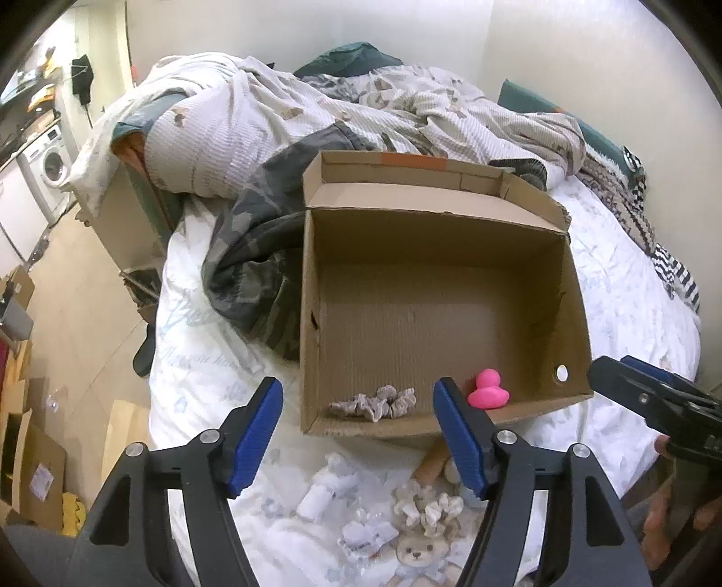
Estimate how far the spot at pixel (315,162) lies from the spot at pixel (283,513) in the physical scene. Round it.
about 38 cm
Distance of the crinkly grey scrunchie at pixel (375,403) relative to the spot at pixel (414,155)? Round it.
about 34 cm
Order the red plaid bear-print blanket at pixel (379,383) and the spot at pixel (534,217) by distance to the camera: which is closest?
no red plaid bear-print blanket in view
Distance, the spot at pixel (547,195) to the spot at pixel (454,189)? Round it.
about 15 cm
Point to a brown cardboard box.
(445,289)
